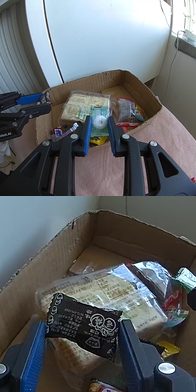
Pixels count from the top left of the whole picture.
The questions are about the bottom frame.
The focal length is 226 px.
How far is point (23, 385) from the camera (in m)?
0.072
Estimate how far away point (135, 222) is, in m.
0.306
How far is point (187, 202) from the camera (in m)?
0.654
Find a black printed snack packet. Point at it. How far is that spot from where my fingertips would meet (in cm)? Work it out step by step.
Where the fingertips would meet: at (81, 327), depth ~ 13.1 cm
Black printed snack packet: at (82, 325), depth ~ 11.5 cm
Forward = object depth - fingertip depth = 11.5 - 13.1 = -1.6 cm
Right of the fingertips ~ 0.0 cm
Down from the fingertips ~ -0.5 cm
Total distance = sqrt(forward**2 + right**2 + down**2) = sqrt((-1.6)**2 + 0.0**2 + (-0.5)**2) = 1.7 cm
